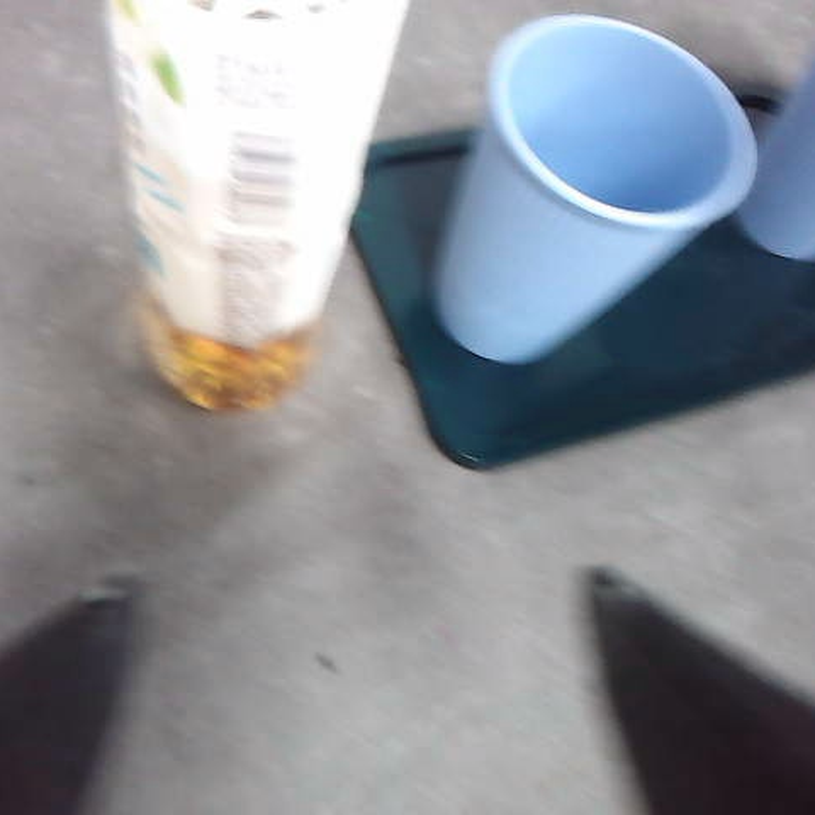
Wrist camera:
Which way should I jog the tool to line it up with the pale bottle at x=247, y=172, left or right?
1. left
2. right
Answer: 1.
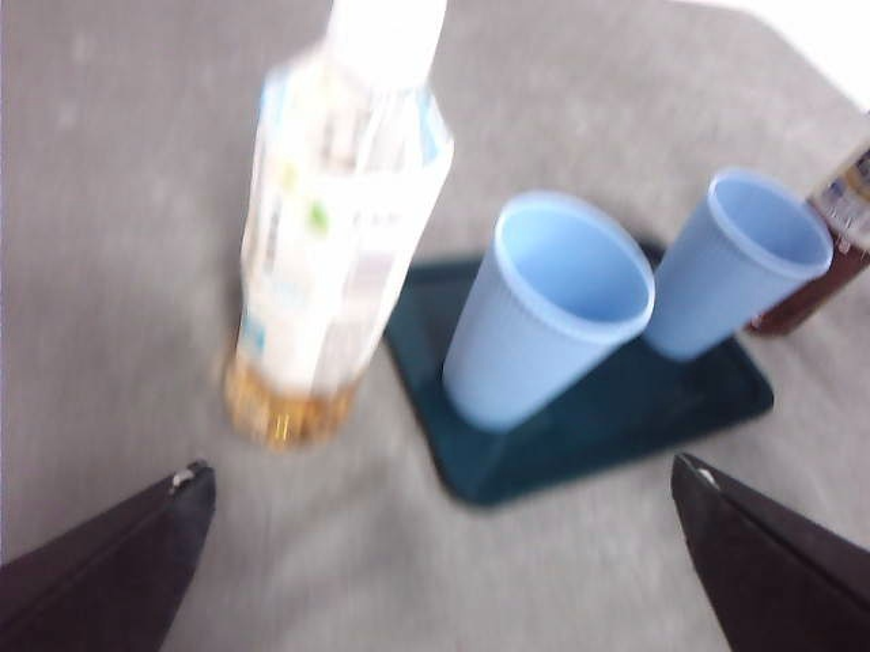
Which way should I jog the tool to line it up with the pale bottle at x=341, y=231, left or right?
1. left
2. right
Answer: 1.
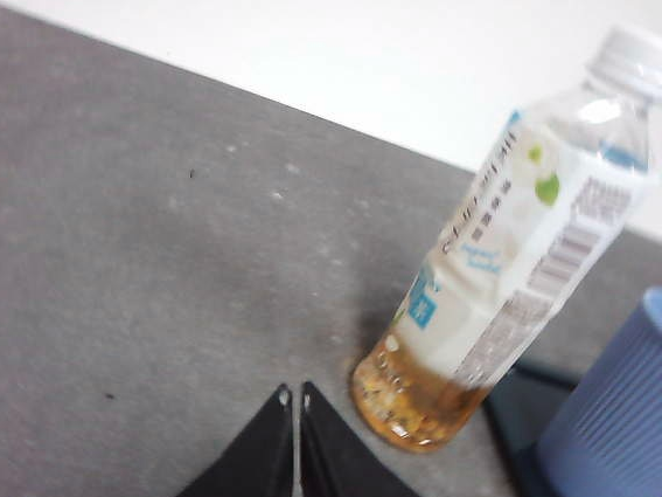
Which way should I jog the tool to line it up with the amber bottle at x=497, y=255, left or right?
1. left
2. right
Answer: 2.
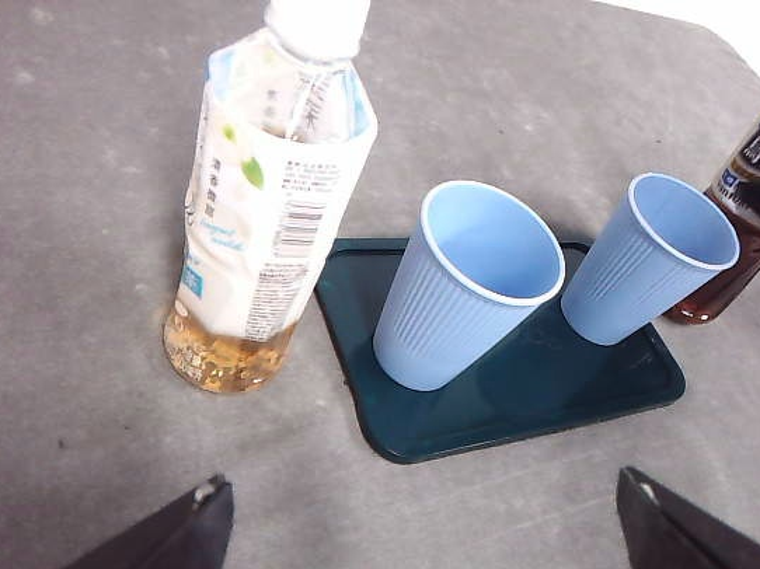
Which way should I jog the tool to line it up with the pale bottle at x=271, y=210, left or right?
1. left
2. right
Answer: 1.
